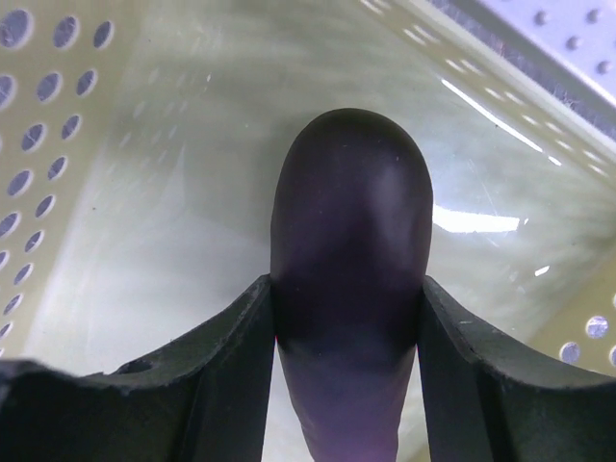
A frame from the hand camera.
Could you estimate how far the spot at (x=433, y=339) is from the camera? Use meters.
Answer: 0.105
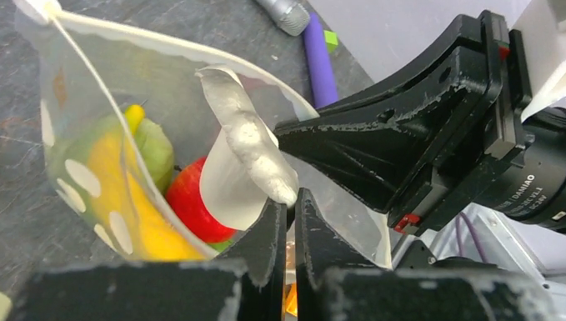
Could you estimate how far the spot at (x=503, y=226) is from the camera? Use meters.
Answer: 0.648
